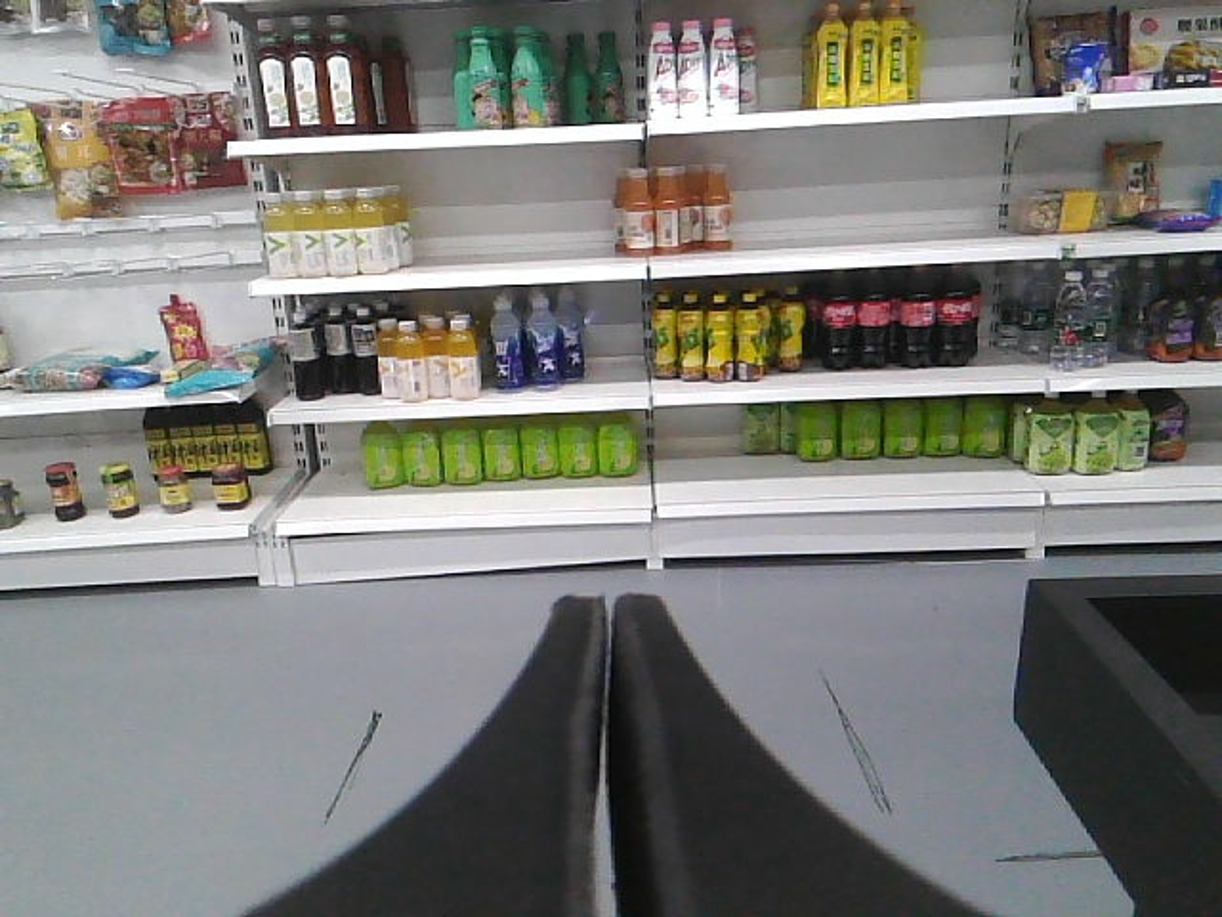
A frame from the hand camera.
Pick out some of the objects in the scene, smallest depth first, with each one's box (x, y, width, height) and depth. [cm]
- yellow juice bottle: [848, 0, 34, 107]; 197.0 cm
- yellow juice bottle: [815, 2, 35, 107]; 197.7 cm
- white bottle: [678, 19, 30, 99]; 200.0 cm
- yellow juice bottle: [878, 0, 33, 105]; 200.1 cm
- white bottle: [647, 21, 31, 99]; 201.0 cm
- white bottle: [708, 17, 33, 100]; 201.1 cm
- green plastic bottle: [563, 32, 31, 92]; 213.3 cm
- green plastic bottle: [1073, 392, 48, 84]; 215.8 cm
- clear water bottle: [556, 287, 30, 95]; 223.5 cm
- small glass jar: [99, 462, 40, 56]; 224.7 cm
- small glass jar: [44, 462, 42, 60]; 227.0 cm
- small glass jar: [157, 464, 36, 50]; 227.9 cm
- small glass jar: [212, 462, 40, 48]; 228.1 cm
- green plastic bottle: [962, 395, 46, 63]; 230.3 cm
- green plastic bottle: [922, 397, 42, 60]; 231.7 cm
- green plastic bottle: [361, 420, 44, 69]; 232.2 cm
- green plastic bottle: [884, 397, 40, 61]; 232.3 cm
- green plastic bottle: [840, 399, 42, 61]; 232.8 cm
- green plastic bottle: [794, 401, 46, 61]; 233.5 cm

